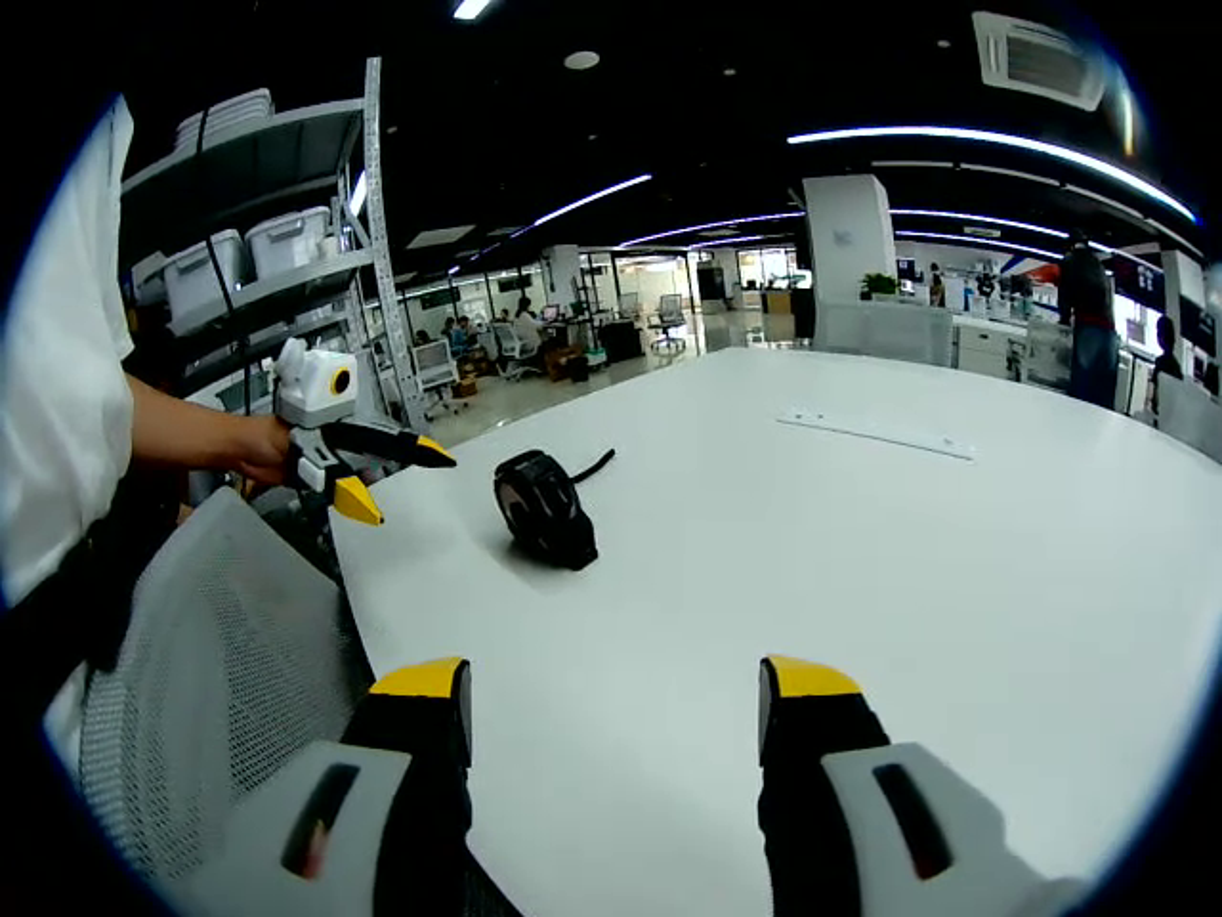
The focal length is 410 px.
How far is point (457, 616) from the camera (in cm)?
28.2
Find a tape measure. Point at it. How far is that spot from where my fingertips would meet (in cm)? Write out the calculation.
Where the fingertips would meet: at (629, 659), depth ≈ 12.5 cm
Tape measure: at (545, 505), depth ≈ 30.9 cm
Ahead = object depth − fingertip depth = 30.9 − 12.5 = 18.4 cm
Right of the fingertips ≈ -6.0 cm
Down from the fingertips ≈ -3.8 cm
Straight-line distance = √(ahead² + right² + down²) = √(18.4² + (-6.0)² + (-3.8)²) = 19.7 cm
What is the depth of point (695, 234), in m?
4.752
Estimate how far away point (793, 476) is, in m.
0.399
